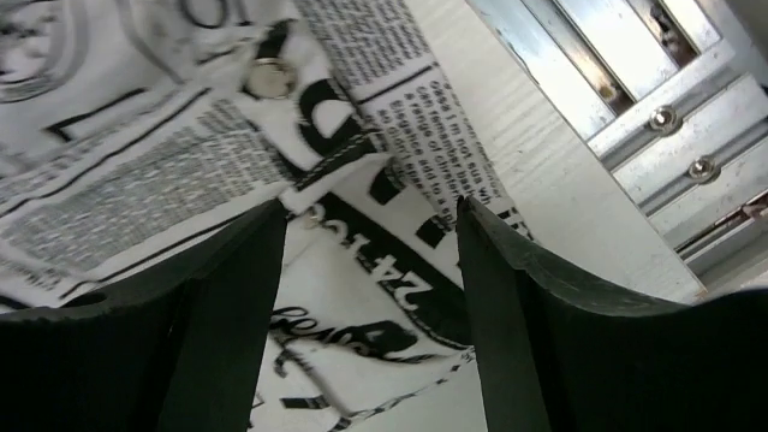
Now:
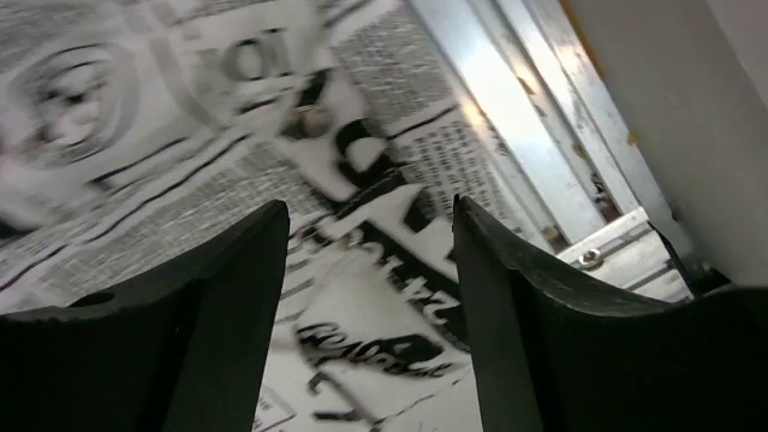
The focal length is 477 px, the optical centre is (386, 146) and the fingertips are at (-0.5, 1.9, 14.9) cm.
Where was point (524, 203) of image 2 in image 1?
[569, 56]
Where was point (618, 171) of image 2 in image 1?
out of view
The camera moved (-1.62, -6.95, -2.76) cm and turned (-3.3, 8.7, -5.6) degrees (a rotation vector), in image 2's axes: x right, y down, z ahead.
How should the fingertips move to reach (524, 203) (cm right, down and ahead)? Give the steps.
Same point in image 1: (569, 56)
Lens distortion: small
Corrected for the turn = (569, 56) rotated by (3.3, -8.7, 5.6) degrees = (500, 46)
Disparity in y = 46 - 203 = -157 px
Pixels from centre = 46 - 146 = -100 px
Depth = (focal length × move down - pixels from centre × move ahead) / disparity = (477 × (-6.95) - (-100) × (-2.76)) / (-157) = (-3315.15 - 276) / (-157) = -3591.15 / (-157) = 22.9 cm
Right of the camera = (x - centre x) × depth / focal length = (524 - 386) × 22.9 / 477 = 6.6 cm
Down from the camera = (y - centre y) × depth / focal length = (203 - 146) × 22.9 / 477 = 2.7 cm
Offset = (right, down, depth) - fingertips = (6.6, 2.7, 22.9) - (-0.5, 1.9, 14.9) = (7.1, 0.8, 8.0) cm
Between the fingers? no
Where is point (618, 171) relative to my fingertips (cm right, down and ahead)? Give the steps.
Same point in image 1: out of view, so can't triangulate
Depth by eye ≈ 22.0 cm
Right of the camera = (x - centre x) × depth / focal length = (618 - 386) × 22.0 / 477 = 10.7 cm
Down from the camera = (y - centre y) × depth / focal length = (171 - 146) × 22.0 / 477 = 1.2 cm
Offset = (right, down, depth) - fingertips = (10.7, 1.2, 22.0) - (-0.5, 1.9, 14.9) = (11.2, -0.7, 7.1) cm
Between the fingers? no
